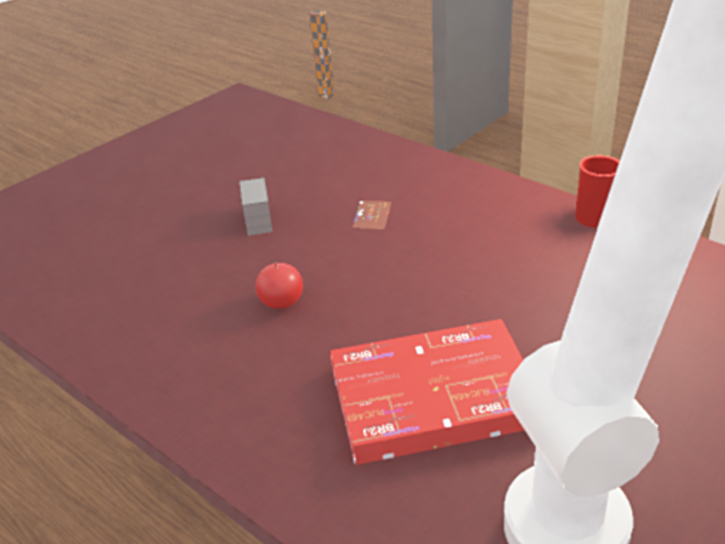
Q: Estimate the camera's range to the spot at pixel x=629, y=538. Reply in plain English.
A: The camera is 82 cm from the spot at pixel x=629, y=538.
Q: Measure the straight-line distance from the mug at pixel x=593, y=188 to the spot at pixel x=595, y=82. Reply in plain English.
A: ~132 cm
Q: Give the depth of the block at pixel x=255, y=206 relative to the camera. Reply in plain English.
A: I'd say 133 cm.
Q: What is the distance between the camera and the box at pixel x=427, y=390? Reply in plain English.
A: 100 cm, roughly.
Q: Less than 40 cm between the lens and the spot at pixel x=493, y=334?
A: No.
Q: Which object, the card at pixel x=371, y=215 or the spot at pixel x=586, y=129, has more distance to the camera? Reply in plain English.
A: The spot at pixel x=586, y=129 is the farther one.
